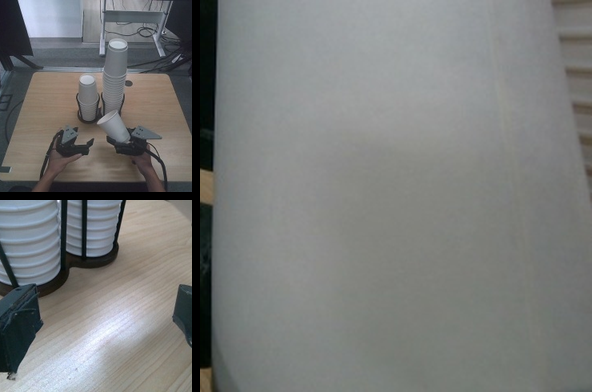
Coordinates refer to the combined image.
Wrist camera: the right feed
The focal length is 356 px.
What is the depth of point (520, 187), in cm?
6.0
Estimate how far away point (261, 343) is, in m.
0.061
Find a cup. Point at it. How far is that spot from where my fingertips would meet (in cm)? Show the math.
Where the fingertips would meet: pixel (375, 216), depth ≈ 11.2 cm
Cup: pixel (395, 203), depth ≈ 5.8 cm
Ahead = object depth − fingertip depth = 5.8 − 11.2 = -5.4 cm
Right of the fingertips ≈ -0.1 cm
Down from the fingertips ≈ -0.5 cm
Total distance = √(ahead² + right² + down²) = √((-5.4)² + (-0.1)² + (-0.5)²) = 5.4 cm
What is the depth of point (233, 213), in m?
0.068
